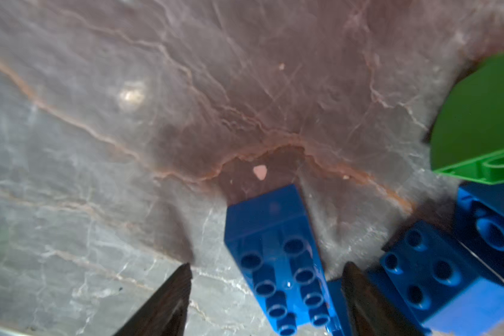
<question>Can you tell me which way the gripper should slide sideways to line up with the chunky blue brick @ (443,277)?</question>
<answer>right</answer>
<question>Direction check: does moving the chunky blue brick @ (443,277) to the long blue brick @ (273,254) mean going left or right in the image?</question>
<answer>left</answer>
